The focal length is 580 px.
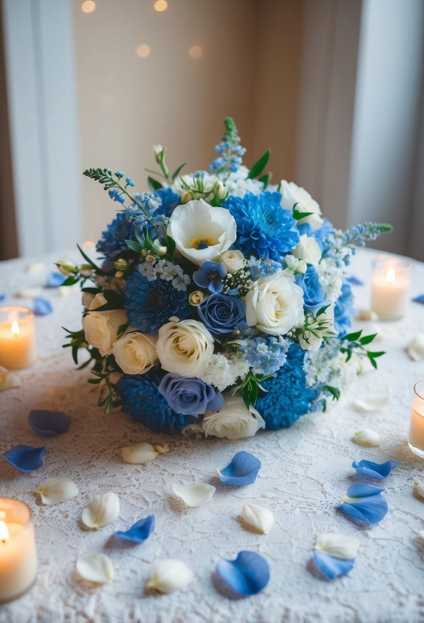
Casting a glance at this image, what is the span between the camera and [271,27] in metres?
2.99

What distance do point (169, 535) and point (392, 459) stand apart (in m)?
0.37

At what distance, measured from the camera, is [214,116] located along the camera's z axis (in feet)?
10.2

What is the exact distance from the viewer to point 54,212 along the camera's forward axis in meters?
2.74

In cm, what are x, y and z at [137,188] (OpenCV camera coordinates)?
(-39, -64, 304)

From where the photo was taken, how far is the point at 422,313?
1425 millimetres

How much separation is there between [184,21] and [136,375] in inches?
97.8

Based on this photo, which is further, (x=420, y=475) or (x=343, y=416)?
(x=343, y=416)

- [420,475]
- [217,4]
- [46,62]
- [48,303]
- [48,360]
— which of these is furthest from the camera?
[217,4]

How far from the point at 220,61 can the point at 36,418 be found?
2552 millimetres

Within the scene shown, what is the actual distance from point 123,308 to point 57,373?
1.10 feet

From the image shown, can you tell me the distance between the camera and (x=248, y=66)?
3.12 metres

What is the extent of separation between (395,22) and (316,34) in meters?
0.38

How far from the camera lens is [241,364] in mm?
846

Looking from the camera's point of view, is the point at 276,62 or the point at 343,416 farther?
the point at 276,62

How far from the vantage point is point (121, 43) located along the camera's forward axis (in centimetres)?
273

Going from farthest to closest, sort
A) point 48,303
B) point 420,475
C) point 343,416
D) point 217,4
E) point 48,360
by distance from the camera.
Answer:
point 217,4 → point 48,303 → point 48,360 → point 343,416 → point 420,475

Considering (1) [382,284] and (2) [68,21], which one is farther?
(2) [68,21]

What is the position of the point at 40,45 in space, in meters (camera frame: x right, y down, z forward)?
(-0.72, -1.12, 2.44)

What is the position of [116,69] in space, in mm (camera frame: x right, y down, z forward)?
(-457, -1155, 2762)

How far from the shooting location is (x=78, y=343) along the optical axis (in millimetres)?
1018

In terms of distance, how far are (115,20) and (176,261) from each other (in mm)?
2246

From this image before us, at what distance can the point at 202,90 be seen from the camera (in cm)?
302
